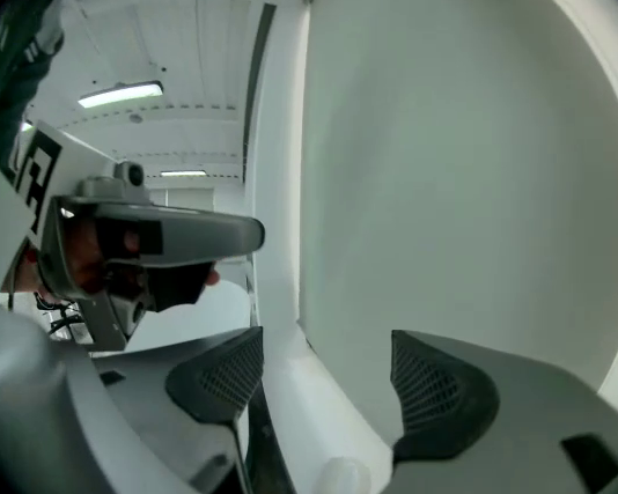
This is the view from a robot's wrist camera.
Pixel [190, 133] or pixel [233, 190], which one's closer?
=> pixel [190, 133]
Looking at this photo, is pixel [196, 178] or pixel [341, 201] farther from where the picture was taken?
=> pixel [196, 178]
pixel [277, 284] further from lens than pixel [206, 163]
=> no
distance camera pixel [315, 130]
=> about 0.51 metres
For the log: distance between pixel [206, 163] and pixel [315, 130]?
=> about 3.93 metres
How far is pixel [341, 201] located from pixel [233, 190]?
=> about 5.03 metres
